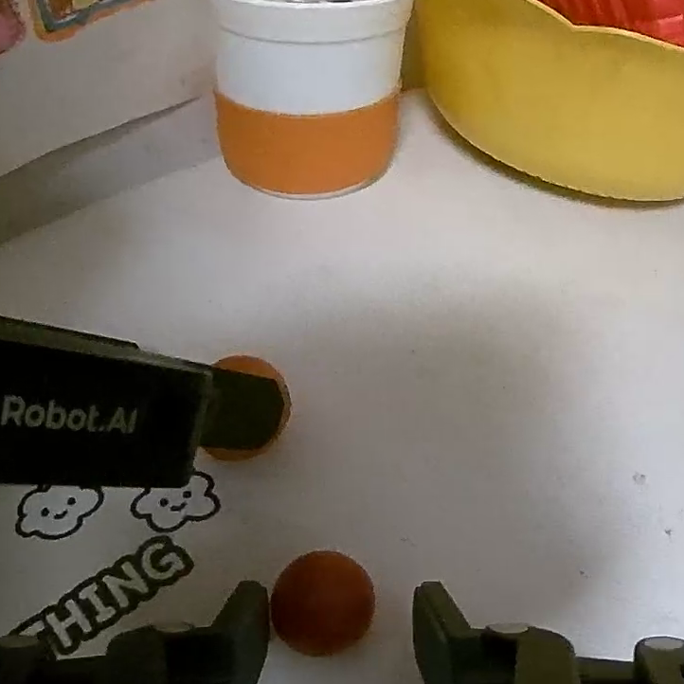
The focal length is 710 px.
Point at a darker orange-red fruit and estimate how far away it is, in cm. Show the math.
Position in the image: (322, 601)
Endpoints: (323, 550), (323, 657)
Span in the image = 657 − 550 = 107 px
True span ≈ 2.5 cm
Depth = focal length × true span ÷ span in the image = 710 × 2.5 ÷ 107 = 16.6 cm
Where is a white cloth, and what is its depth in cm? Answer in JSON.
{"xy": [664, 364], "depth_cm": 24.1}
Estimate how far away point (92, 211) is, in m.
0.28
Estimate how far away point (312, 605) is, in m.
0.16
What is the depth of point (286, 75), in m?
0.24
